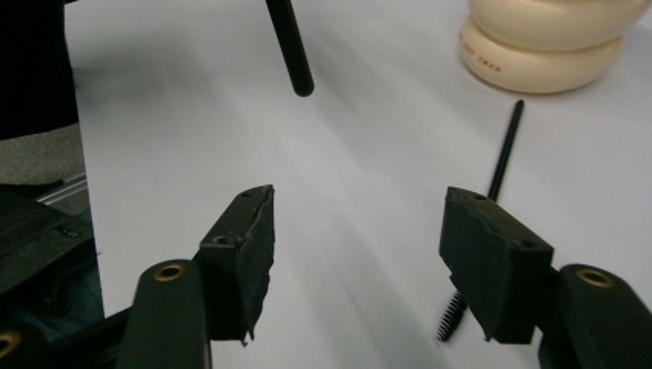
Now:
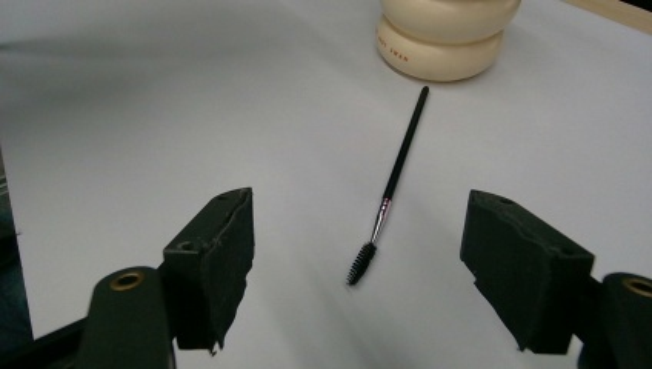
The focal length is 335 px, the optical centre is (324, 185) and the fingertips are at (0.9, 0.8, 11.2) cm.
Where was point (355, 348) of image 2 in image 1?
out of view
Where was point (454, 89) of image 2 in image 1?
[556, 103]
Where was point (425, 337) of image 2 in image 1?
out of view
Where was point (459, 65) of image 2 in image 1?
[563, 75]
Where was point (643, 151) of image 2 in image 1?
out of view
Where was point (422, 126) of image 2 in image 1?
[516, 143]
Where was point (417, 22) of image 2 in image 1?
[512, 25]
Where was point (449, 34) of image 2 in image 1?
[552, 40]
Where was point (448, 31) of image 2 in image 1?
[551, 36]
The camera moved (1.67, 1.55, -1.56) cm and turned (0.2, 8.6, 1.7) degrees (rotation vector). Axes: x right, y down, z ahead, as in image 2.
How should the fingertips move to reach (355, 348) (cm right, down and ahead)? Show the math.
Match in image 1: out of view, so can't triangulate
Depth ≈ 15.3 cm
Right of the camera = (x − centre x) × depth ÷ focal length = (355 − 324) × 15.3 ÷ 335 = 1.4 cm
Down from the camera = (y − centre y) × depth ÷ focal length = (348 − 185) × 15.3 ÷ 335 = 7.4 cm
From the fingertips = (right, down, depth) − fingertips = (1.4, 7.4, 15.3) − (0.9, 0.8, 11.2) = (0.5, 6.6, 4.1) cm
If I closed now, would that point be between the fingertips? no
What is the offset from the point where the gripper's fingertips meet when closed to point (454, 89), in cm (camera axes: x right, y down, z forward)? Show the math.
Match in image 1: (556, 103)
Lens distortion: small
With the camera's turn undone = (556, 103) rotated by (-0.2, -8.6, -1.7) degrees = (486, 106)
Disparity in x = 486 − 454 = 32 px
Pixels from centre = 486 − 324 = 162 px
Depth = (focal length × move right − pixels from centre × move ahead) ÷ disparity = (335 × 1.67 − 162 × (-1.56)) ÷ 32 = (559.45 − (-252.72)) ÷ 32 = 812.17 ÷ 32 = 25.4 cm
Right of the camera = (x − centre x) × depth ÷ focal length = (454 − 324) × 25.4 ÷ 335 = 9.9 cm
Down from the camera = (y − centre y) × depth ÷ focal length = (89 − 185) × 25.4 ÷ 335 = -7.3 cm
From the fingertips = (right, down, depth) − fingertips = (9.9, -7.3, 25.4) − (0.9, 0.8, 11.2) = (9.0, -8.1, 14.2) cm
If I closed now, would that point be between the fingertips? no
